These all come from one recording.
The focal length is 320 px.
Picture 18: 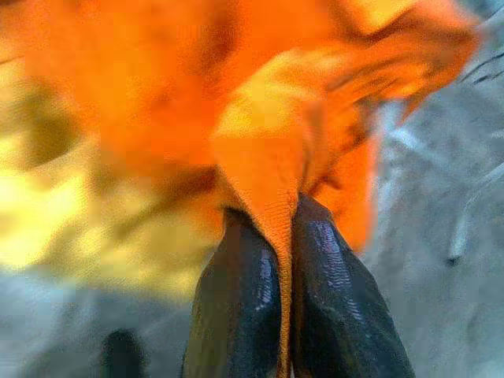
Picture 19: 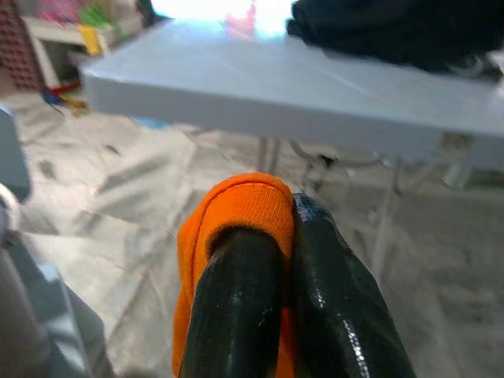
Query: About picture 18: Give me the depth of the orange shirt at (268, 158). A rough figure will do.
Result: approx. 8 centimetres
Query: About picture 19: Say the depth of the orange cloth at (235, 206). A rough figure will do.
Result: approx. 7 centimetres
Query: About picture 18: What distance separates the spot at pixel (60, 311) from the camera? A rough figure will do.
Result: approx. 62 centimetres
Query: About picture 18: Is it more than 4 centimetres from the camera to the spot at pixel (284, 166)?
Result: yes
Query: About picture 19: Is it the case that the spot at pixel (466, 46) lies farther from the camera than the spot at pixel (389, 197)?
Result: no
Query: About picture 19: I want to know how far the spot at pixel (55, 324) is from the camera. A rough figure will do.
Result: approx. 60 centimetres
